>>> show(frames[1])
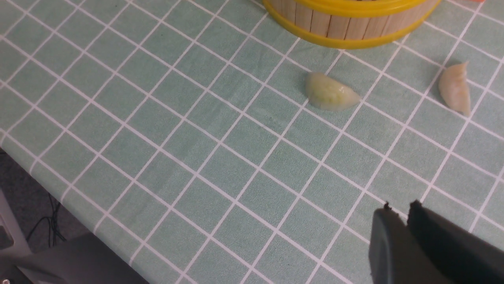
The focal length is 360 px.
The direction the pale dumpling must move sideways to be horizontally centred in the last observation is left.
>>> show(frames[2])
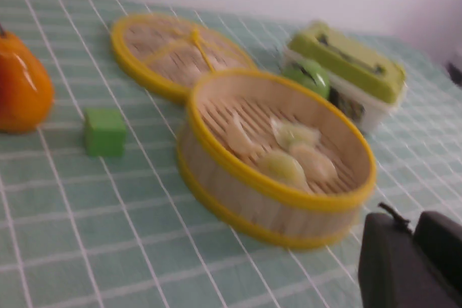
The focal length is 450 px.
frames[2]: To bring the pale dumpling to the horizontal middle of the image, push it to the left.
